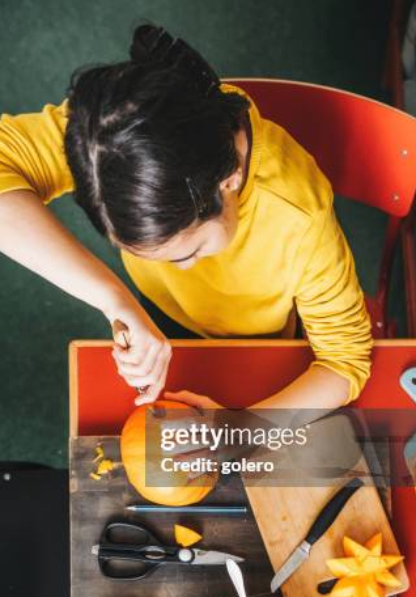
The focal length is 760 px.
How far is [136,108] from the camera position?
2.52 ft

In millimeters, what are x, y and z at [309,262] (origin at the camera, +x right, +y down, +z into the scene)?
(134, -47, 1015)

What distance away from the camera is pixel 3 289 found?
73.3 inches

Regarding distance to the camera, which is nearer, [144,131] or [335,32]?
[144,131]

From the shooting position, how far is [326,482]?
3.35ft

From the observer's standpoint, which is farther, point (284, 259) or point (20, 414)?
point (20, 414)

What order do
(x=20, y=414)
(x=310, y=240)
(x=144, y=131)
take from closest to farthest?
1. (x=144, y=131)
2. (x=310, y=240)
3. (x=20, y=414)

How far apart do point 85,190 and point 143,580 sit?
0.51 m

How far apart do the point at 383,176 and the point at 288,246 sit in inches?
12.9

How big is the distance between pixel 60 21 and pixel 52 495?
1.33 meters

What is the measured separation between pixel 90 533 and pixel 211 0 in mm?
1499

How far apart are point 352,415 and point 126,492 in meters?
0.33

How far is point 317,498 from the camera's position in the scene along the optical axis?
101 centimetres

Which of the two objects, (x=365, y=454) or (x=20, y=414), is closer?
(x=365, y=454)

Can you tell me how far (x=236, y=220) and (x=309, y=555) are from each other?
1.45 ft

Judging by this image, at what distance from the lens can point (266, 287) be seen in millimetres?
1093

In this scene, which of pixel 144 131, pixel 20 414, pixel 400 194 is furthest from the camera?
pixel 20 414

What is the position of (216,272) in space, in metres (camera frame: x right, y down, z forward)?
(0.01, -0.04, 1.09)

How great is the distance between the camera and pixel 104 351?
1.10 m

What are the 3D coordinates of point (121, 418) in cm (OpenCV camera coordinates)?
(-12, 17, 107)

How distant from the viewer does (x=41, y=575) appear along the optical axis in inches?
45.1

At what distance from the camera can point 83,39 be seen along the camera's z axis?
2.00 metres

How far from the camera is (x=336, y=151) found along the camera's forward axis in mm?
1228
